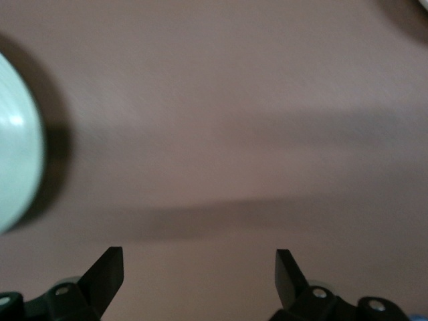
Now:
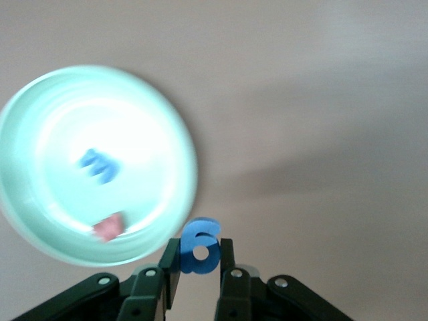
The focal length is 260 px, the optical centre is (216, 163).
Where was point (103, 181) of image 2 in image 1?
out of view
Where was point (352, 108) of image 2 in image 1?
[247, 138]
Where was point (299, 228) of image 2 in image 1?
[168, 253]
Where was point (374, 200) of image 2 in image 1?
[252, 242]
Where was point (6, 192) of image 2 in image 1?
out of view
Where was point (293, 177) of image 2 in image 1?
[171, 197]
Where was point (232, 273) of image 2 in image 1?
on the gripper
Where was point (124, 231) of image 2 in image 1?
out of view
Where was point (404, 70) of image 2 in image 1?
[307, 113]
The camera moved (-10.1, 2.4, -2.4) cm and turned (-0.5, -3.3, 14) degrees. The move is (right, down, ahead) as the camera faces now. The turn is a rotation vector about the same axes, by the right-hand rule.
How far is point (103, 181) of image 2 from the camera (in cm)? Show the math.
Same point in image 1: out of view, so can't triangulate
Estimated depth ≈ 27.5 cm
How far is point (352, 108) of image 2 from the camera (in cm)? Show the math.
Same point in image 1: (247, 138)
Lens distortion: small
Without the rotation = (247, 138) rotated by (0.5, 3.3, -14) degrees = (255, 127)
Shift in x = 255 - 352 = -97 px
Pixels from centre = 255 - 216 = 39 px
Depth = (focal length × move right - pixels from centre × move ahead) / shift = (260 × (-10.1) - 39 × (-2.4)) / (-97) = (-2626 - (-93.6)) / (-97) = -2532.4 / (-97) = 26.1 cm
